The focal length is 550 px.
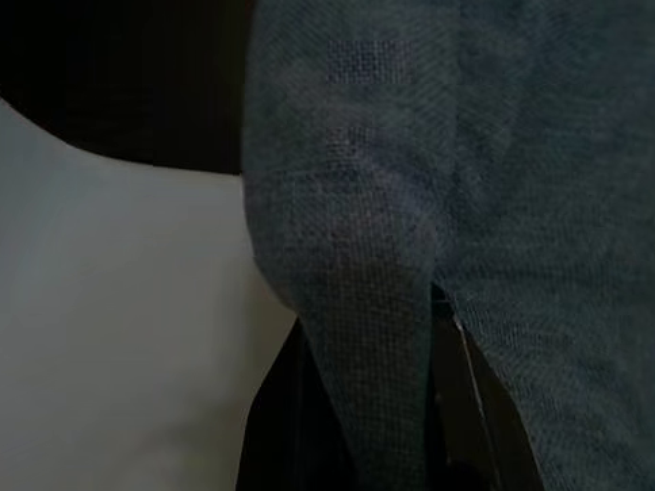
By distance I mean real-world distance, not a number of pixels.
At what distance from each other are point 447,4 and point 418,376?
0.235 feet

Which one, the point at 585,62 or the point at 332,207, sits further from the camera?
the point at 585,62

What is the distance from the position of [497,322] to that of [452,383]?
0.040 m

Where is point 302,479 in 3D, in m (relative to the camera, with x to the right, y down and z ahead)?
(-0.003, 0.027, 0.065)

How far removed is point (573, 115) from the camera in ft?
0.399

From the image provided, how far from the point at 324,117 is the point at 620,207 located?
0.078 meters

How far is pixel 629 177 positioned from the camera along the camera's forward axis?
0.414 feet

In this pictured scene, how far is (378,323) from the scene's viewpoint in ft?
0.233

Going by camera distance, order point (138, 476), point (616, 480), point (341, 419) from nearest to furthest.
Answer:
point (341, 419), point (616, 480), point (138, 476)

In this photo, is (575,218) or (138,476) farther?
(138,476)

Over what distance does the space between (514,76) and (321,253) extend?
0.222 ft

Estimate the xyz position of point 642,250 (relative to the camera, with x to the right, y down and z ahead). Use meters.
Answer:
(0.073, 0.001, 0.128)

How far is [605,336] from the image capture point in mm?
117

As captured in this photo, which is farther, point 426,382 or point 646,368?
point 646,368

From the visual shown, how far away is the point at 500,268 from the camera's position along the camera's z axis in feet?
0.367

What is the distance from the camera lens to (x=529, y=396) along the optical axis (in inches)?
4.04

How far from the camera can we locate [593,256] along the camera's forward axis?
0.393 ft

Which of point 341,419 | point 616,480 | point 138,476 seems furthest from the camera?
point 138,476

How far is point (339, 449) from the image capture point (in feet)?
0.233

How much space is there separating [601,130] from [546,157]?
0.68 inches

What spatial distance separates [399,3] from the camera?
10.1 centimetres

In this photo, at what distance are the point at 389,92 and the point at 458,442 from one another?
5.5 cm

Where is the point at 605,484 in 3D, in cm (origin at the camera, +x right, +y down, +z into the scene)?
(5.0, 4.3, 9.9)
